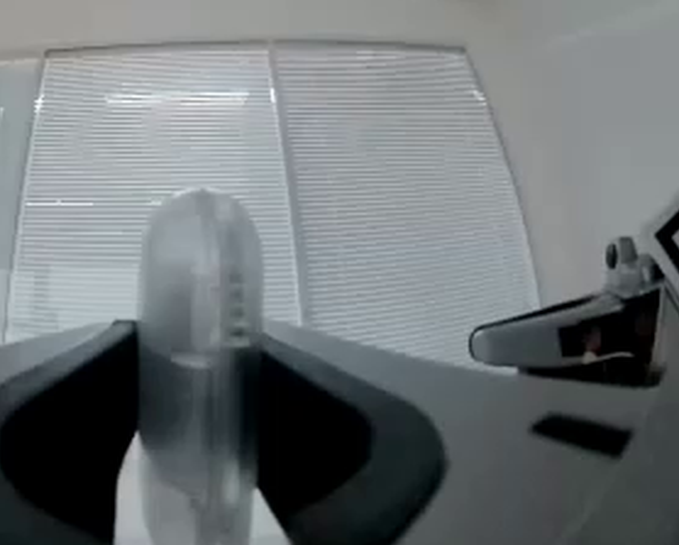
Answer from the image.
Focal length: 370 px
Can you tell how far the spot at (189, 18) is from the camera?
approx. 1.28 meters
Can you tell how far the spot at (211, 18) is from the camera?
approx. 1.31 meters
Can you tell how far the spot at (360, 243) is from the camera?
approx. 1.48 meters
